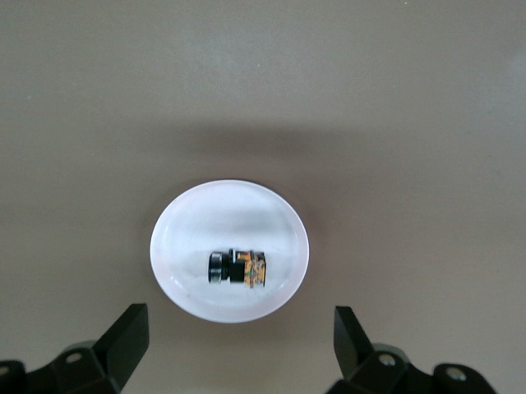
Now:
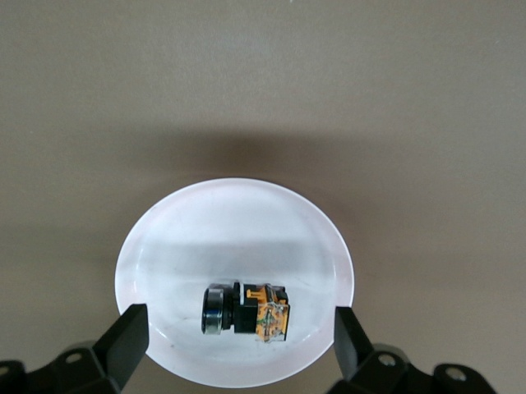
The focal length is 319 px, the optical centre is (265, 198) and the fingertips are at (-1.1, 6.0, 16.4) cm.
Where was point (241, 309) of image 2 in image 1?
[234, 266]
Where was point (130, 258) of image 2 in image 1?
[159, 236]
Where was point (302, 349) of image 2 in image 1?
[277, 294]
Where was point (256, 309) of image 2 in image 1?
[243, 265]
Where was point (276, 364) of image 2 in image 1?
[259, 304]
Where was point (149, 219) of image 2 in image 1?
[170, 209]
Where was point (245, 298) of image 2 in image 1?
[236, 258]
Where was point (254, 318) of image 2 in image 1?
[242, 271]
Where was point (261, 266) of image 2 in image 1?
[247, 238]
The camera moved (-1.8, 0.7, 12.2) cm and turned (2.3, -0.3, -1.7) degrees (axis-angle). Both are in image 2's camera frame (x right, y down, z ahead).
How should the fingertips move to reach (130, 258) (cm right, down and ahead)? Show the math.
In image 1: (159, 236)
Lens distortion: small
Corrected for the turn = (159, 236) rotated by (-2.3, 0.3, 1.7) degrees = (159, 246)
Disparity in x = 159 - 130 = 29 px
Pixels from centre = 159 - 265 = -106 px
Depth = (focal length * move right - pixels from centre * move ahead) / disparity = (319 * (-1.8) - (-106) * 12.2) / 29 = (-574.2 - (-1293.2)) / 29 = 719 / 29 = 24.8 cm
Right of the camera = (x - centre x) * depth / focal length = (130 - 265) * 24.8 / 319 = -10.5 cm
Down from the camera = (y - centre y) * depth / focal length = (258 - 198) * 24.8 / 319 = 4.7 cm
Offset = (right, down, depth) - fingertips = (-10.5, 4.7, 24.8) - (-1.1, 6.0, 16.4) = (-9.4, -1.3, 8.4) cm
Is that point where the fingertips would close? no
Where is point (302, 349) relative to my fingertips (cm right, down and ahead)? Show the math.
In image 1: (277, 294)
Lens distortion: small
Corrected for the turn = (277, 294) rotated by (-2.3, 0.3, 1.7) degrees = (276, 309)
Disparity in y = 309 - 349 = -40 px
Pixels from centre = 309 - 198 = 111 px
Depth = (focal length * move down - pixels from centre * move ahead) / disparity = (319 * 0.7 - 111 * 12.2) / (-40) = (223.3 - 1354.2) / (-40) = -1130.9 / (-40) = 28.3 cm
Right of the camera ≈ 3.4 cm
Down from the camera ≈ 13.5 cm
Offset = (right, down, depth) - fingertips = (3.4, 13.5, 28.3) - (-1.1, 6.0, 16.4) = (4.5, 7.5, 11.9) cm
Is that point where the fingertips would close? no
